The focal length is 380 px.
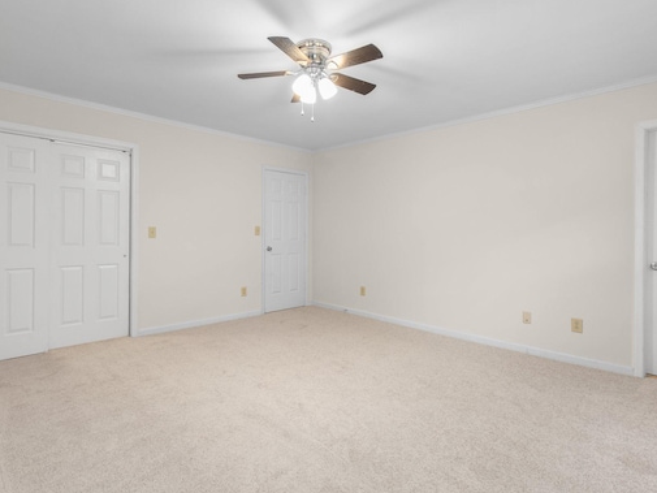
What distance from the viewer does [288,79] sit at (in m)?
3.12

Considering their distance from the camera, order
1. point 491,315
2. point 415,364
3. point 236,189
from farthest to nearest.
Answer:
point 236,189
point 491,315
point 415,364

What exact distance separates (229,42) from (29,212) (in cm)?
252

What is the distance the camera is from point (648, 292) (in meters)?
3.29

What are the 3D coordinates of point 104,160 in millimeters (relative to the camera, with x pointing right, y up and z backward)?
(-2337, 898, -3846)

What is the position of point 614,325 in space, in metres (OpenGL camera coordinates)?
(2.43, -0.67, -3.38)

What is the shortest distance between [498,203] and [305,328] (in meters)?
2.56

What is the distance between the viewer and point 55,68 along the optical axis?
2834 mm

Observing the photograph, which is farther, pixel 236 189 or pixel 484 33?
pixel 236 189

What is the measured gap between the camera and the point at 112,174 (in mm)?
3912

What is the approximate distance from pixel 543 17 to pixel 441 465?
8.34 feet

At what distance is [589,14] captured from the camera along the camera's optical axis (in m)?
2.22

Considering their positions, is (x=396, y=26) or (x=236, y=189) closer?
(x=396, y=26)

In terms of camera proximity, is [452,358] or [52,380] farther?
[452,358]

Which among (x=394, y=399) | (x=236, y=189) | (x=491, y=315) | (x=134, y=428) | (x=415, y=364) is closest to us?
(x=134, y=428)

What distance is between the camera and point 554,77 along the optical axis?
3114mm

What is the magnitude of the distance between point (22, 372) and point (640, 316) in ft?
16.6

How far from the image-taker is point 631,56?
277 cm

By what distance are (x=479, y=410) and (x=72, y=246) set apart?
12.7ft

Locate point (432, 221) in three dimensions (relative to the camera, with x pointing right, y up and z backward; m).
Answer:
(1.21, 0.30, -4.54)

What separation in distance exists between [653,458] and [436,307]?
8.19 ft

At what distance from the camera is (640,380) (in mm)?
3187

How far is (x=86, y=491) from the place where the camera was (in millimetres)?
1708
